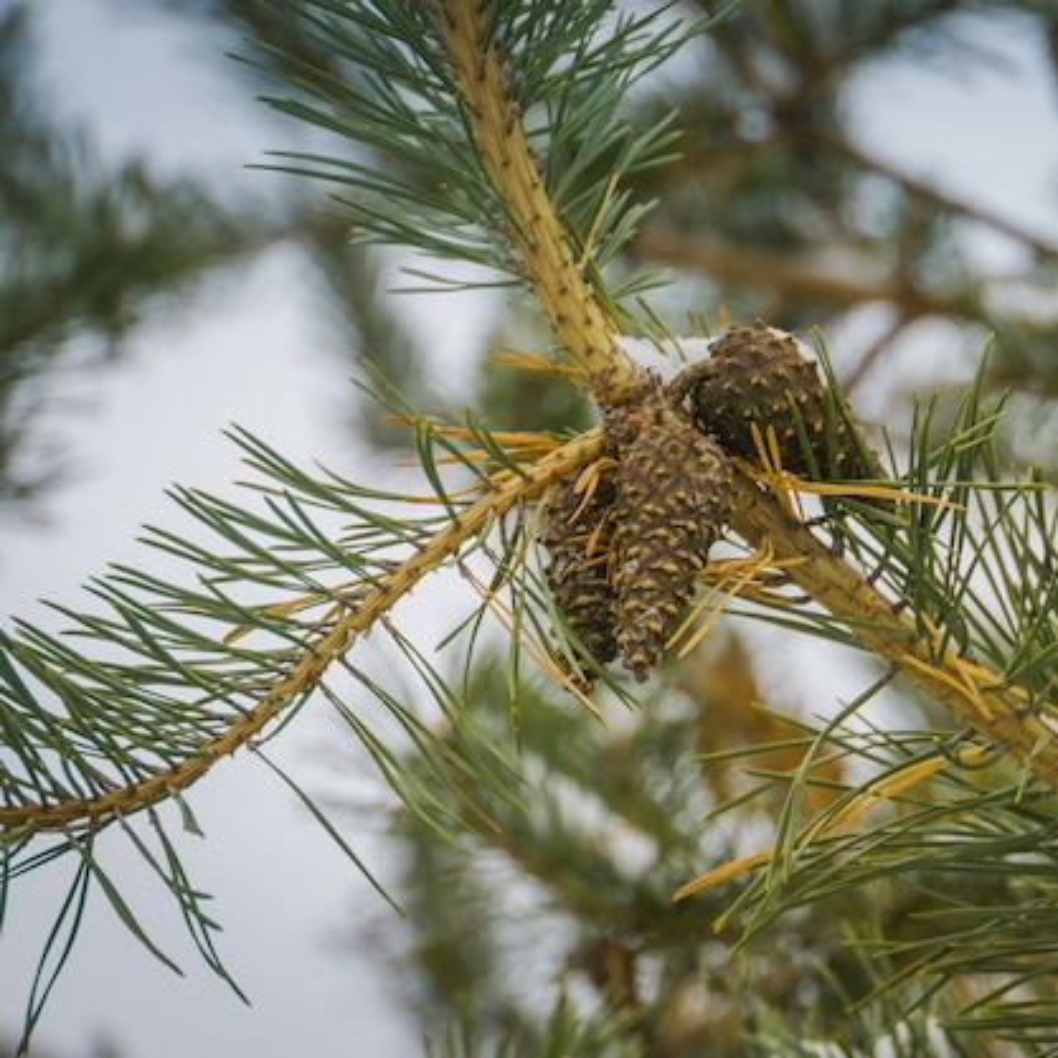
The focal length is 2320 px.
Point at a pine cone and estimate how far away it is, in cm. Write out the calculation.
Pixel: (660, 516)
Edges: (643, 678), (653, 376)
Size in the image = sqrt((653 - 643)^2 + (678 - 376)^2) = 302 px
Physical size: about 4.7 cm
Depth = focal length * physical size / size in the image = 2320 * 4.7 / 302 = 36.1 cm
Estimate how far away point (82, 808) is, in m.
0.358
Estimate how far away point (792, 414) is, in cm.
37.6
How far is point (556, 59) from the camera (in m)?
0.396
